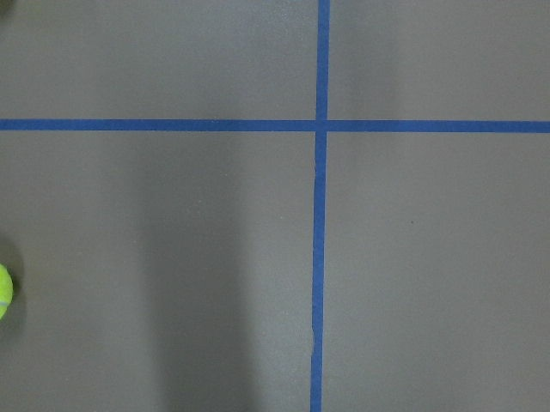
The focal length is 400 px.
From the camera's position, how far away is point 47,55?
35.1 cm

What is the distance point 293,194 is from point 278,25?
5.81 inches

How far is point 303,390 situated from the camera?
14.26 inches

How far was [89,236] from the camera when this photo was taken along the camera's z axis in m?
0.36

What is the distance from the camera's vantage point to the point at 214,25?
34.5 cm

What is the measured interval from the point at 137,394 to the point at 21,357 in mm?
115

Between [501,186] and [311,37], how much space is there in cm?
21.1

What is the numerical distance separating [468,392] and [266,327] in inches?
7.57

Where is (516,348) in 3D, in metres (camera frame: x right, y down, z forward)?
(0.216, 0.130, 0.355)

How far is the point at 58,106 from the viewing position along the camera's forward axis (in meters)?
0.35

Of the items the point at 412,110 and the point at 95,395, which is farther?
the point at 95,395

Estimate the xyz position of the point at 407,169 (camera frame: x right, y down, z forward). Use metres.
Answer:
(0.116, -0.031, 0.348)

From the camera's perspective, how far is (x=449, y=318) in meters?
0.35

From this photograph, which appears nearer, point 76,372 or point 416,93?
point 416,93

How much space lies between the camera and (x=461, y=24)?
13.32 inches

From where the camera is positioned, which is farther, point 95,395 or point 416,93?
point 95,395

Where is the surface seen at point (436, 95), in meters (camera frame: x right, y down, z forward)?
(0.140, -0.094, 0.343)

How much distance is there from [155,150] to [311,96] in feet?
0.48

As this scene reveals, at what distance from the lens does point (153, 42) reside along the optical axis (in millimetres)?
348

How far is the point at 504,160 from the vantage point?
0.34 metres

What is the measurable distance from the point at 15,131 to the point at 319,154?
273 millimetres
